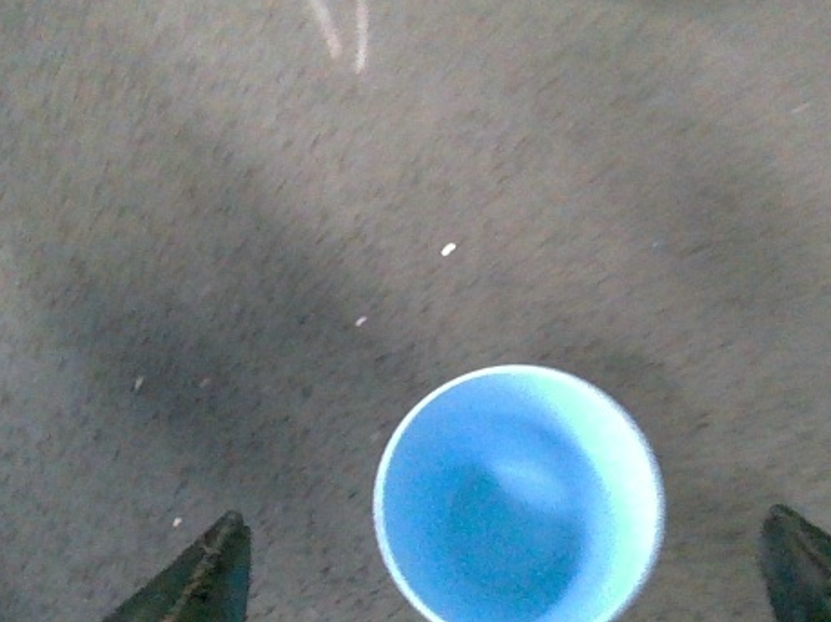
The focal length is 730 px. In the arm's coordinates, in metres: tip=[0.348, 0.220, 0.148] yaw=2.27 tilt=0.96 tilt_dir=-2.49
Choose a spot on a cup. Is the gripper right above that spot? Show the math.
Cup: pixel (521, 494)
Going straight down, the gripper lands at: (443, 616)
Error right in the picture ~ 0.035 m
Error up in the picture ~ 0.052 m
Picture right, in the arm's axes = (cos(yaw), sin(yaw)) = (cos(2.27), sin(2.27)) = (-0.644, 0.765)
Picture up, in the arm's axes = (-sin(yaw), cos(yaw)) = (-0.765, -0.644)
Move = error right * picture right + error up * picture up = 0.035 * (-0.644, 0.765) + 0.052 * (-0.765, -0.644) = (-0.062, -0.007) m
Target = tip + move = (0.348, 0.220) + (-0.062, -0.007) = (0.286, 0.213) m
Length of the move = sqrt((-0.062)**2 + (-0.007)**2) = 0.062 m
Lined up (within 0.02 m)? 0.062 >= 0.02, so no
